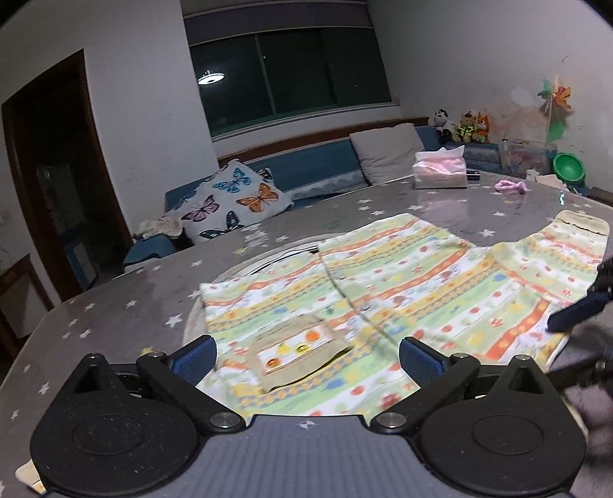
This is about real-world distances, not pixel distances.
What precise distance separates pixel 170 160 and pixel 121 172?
0.372 metres

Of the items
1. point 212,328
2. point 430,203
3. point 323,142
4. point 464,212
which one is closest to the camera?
point 212,328

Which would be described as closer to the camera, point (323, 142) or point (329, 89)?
point (323, 142)

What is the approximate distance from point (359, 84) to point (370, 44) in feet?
1.886

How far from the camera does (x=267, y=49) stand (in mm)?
2167

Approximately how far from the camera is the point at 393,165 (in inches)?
76.15

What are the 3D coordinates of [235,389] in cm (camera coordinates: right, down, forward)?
(-5.7, 9.3, 20.3)

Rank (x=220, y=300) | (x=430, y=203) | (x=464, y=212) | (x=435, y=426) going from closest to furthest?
(x=435, y=426) → (x=220, y=300) → (x=464, y=212) → (x=430, y=203)

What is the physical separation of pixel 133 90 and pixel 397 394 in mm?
2223

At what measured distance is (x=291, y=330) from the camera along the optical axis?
0.270 meters

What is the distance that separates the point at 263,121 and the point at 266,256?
2430mm

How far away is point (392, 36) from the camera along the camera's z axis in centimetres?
219.8

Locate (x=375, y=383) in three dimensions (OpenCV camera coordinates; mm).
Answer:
(47, 81, 189)

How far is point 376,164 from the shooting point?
1943 mm

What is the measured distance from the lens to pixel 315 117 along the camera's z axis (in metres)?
2.419

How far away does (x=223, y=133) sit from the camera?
89.70 inches

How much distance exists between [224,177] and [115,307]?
137.6 centimetres

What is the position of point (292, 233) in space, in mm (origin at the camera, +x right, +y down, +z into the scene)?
(-30, -64, 507)

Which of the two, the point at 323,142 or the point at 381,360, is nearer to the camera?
the point at 381,360

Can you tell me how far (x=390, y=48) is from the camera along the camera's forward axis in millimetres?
2329

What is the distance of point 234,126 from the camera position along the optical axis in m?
2.358

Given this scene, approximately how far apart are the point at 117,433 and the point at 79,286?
2.774 meters

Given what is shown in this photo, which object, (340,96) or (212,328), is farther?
(340,96)
